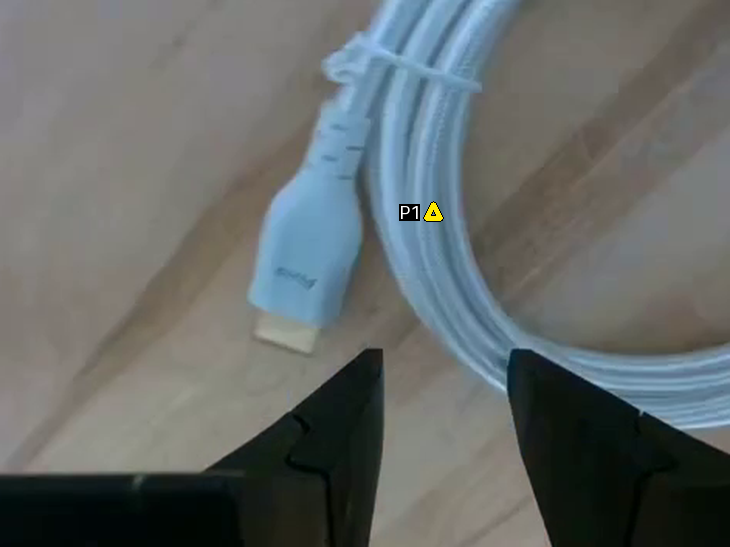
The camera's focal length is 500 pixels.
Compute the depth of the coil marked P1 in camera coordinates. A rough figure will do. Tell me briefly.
Maybe 10 centimeters.

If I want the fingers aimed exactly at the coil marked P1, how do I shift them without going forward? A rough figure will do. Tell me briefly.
It needs 0 centimeters to the left and 3 centimeters up.

